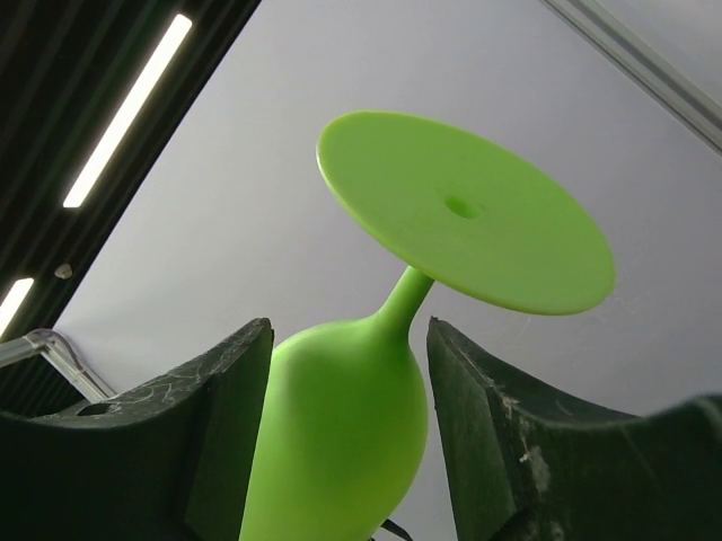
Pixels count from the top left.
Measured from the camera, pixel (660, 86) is 56.8 cm away.
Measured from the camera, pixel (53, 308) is 284.0 cm away.
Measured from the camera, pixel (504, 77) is 62.2 cm away.
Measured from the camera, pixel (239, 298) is 78.6 cm away.
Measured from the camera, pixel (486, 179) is 11.0 cm away.
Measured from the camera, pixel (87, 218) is 251.8 cm away.
